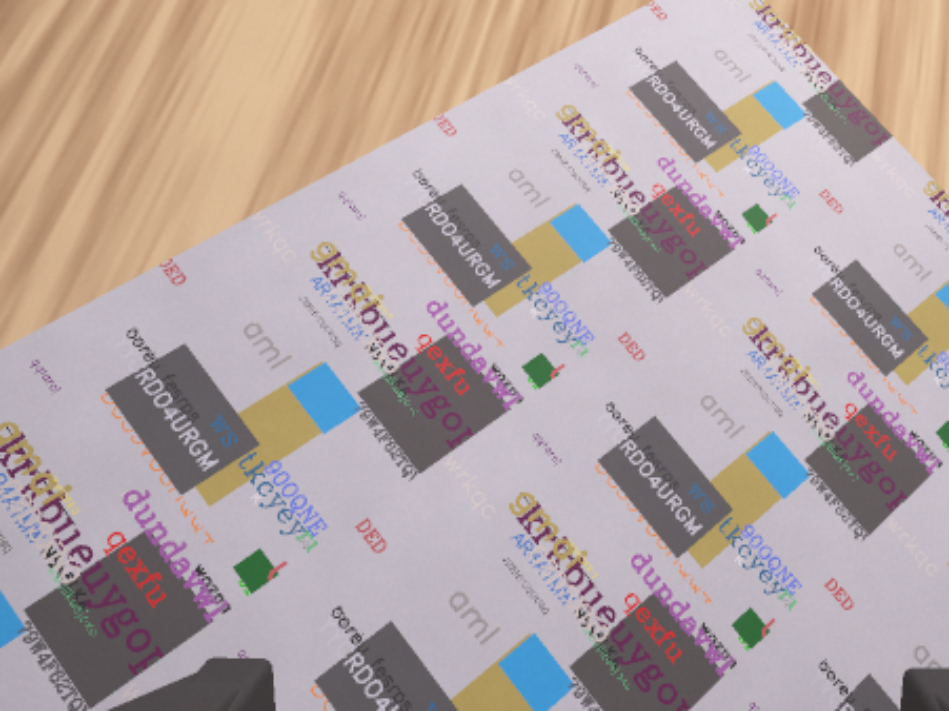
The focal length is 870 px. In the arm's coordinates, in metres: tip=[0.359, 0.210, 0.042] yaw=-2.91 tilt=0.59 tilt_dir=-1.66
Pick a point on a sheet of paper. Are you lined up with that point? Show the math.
Sheet of paper: pixel (552, 489)
Where the gripper would land: (505, 701)
Error right in the picture ~ 0.008 m
Error up in the picture ~ 0.046 m
Picture right, in the arm's axes = (cos(yaw), sin(yaw)) = (cos(-2.91), sin(-2.91)) = (-0.973, -0.230)
Picture up, in the arm's axes = (-sin(yaw), cos(yaw)) = (0.230, -0.973)
Move = error right * picture right + error up * picture up = 0.008 * (-0.973, -0.230) + 0.046 * (0.230, -0.973) = (0.003, -0.047) m
Goal = tip + move = (0.359, 0.210) + (0.003, -0.047) = (0.362, 0.163) m
Length of the move = sqrt(0.003**2 + (-0.047)**2) = 0.047 m
Lined up (within 0.02 m)? 0.047 >= 0.02, so no
